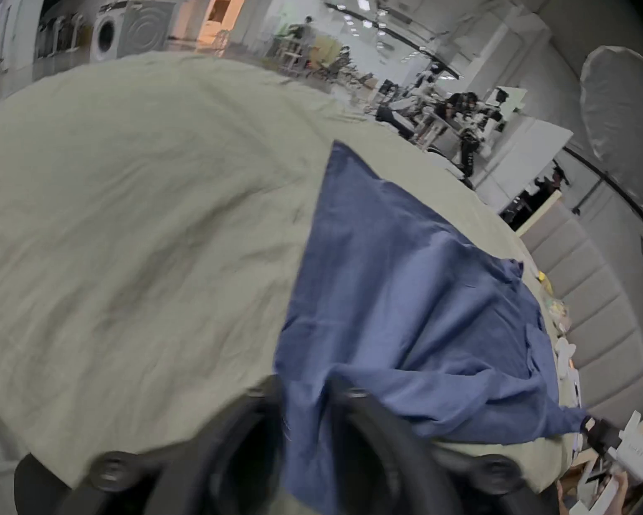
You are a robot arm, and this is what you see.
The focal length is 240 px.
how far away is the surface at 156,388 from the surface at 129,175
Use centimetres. 17.7
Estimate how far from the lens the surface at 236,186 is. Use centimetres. 20.5
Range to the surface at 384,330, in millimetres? 172
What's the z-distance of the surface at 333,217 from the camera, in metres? 0.236
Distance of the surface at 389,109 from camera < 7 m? yes
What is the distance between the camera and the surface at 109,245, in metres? 0.114
